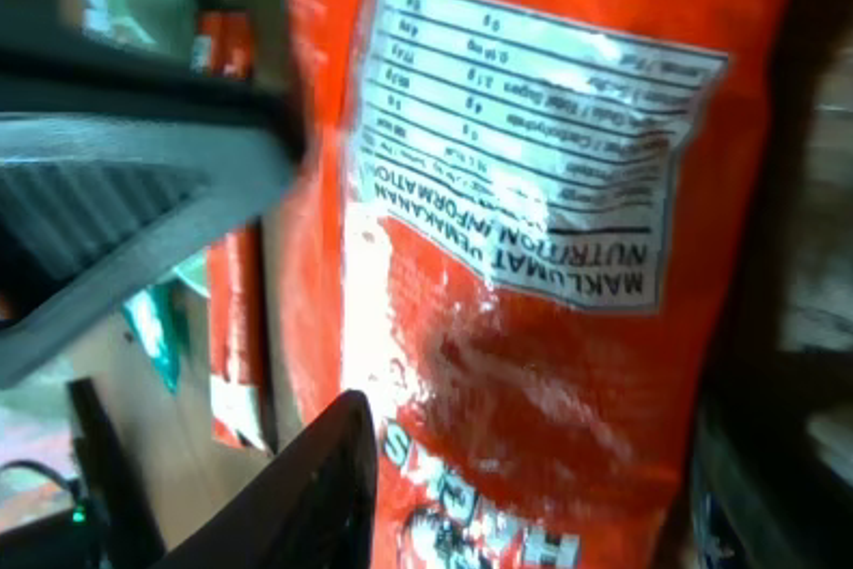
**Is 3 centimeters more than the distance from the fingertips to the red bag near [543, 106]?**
No

